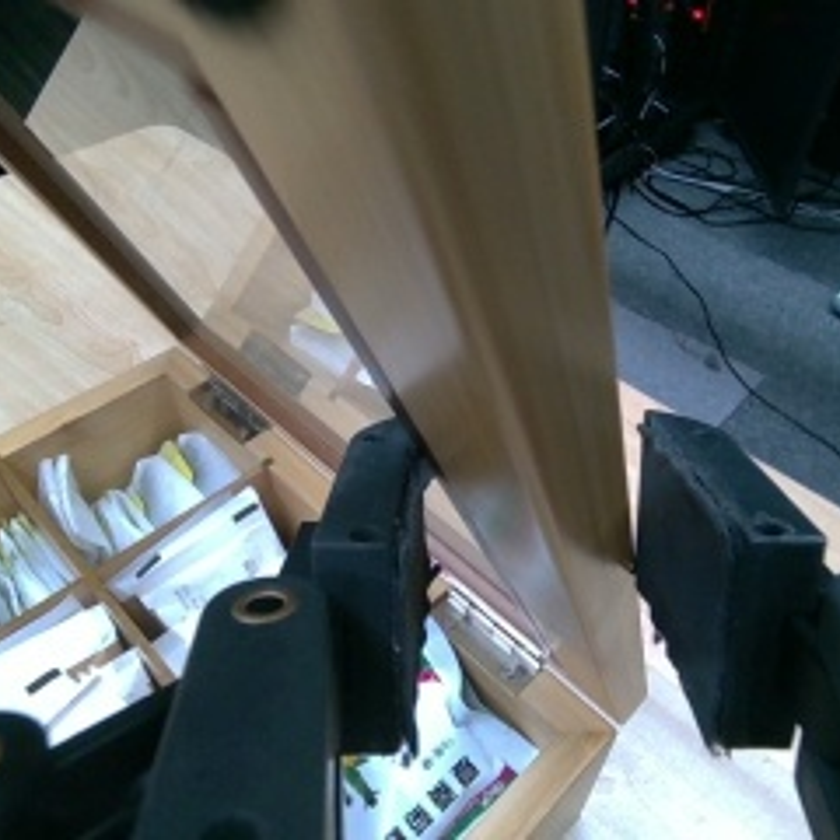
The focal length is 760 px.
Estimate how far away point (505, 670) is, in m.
0.227
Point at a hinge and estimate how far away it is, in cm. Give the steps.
Location: (505, 656)
Edge pixels: (443, 601), (534, 677)
Apparent span = √((534 − 443)² + (677 − 601)²) = 119 px
True span ≈ 3.6 cm
Depth = focal length × true span / apparent span = 760 × 3.6 / 119 = 23.0 cm
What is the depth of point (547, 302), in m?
0.060
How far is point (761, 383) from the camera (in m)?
1.413
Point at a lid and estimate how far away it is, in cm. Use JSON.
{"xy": [442, 92], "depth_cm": 4.3}
